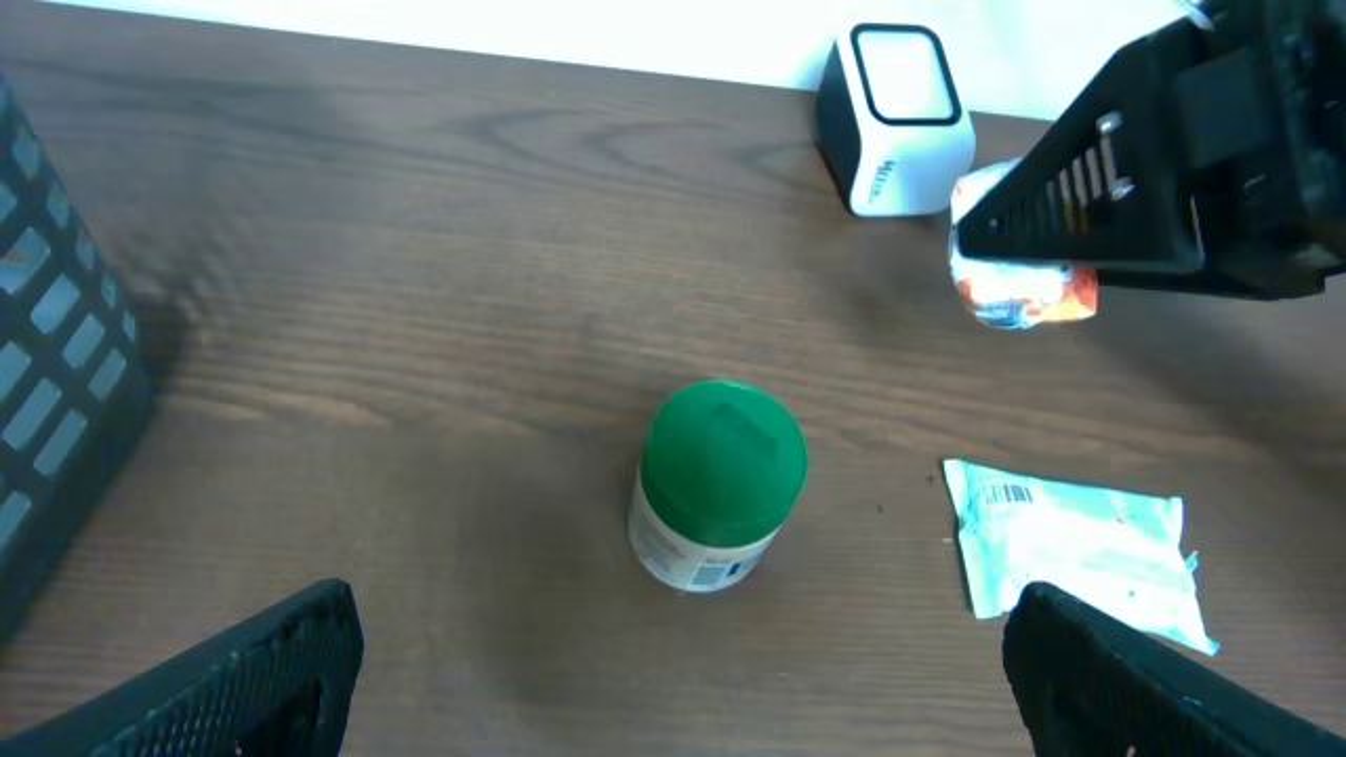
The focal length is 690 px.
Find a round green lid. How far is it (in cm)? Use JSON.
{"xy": [726, 451], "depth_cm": 27.0}
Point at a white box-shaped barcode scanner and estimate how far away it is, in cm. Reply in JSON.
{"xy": [894, 125], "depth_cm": 45.7}
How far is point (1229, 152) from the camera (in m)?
0.170
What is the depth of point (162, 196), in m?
0.415
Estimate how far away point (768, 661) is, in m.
0.309
